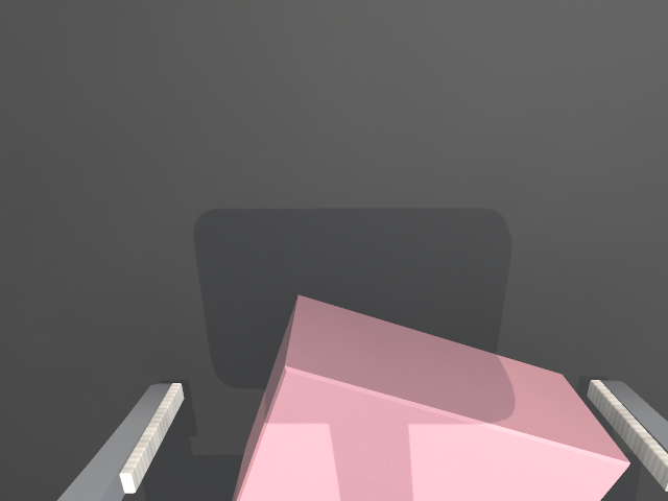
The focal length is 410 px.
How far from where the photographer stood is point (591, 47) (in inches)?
3.08

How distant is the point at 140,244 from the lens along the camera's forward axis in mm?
94

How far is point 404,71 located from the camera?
0.263ft

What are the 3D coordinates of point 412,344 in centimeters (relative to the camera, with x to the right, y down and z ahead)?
(1.8, 2.2, 9.4)

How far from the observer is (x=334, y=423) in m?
0.077

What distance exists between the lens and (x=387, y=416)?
0.076m

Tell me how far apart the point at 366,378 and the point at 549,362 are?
56 mm

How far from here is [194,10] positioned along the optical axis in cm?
7.7

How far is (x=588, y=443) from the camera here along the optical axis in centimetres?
8.2

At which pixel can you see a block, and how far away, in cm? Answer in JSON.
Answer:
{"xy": [415, 421], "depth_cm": 7.7}

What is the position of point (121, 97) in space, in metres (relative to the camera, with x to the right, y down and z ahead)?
(-0.043, -0.031, 0.082)

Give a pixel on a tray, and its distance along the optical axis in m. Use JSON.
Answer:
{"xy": [319, 195], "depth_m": 0.089}

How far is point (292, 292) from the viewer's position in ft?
0.323
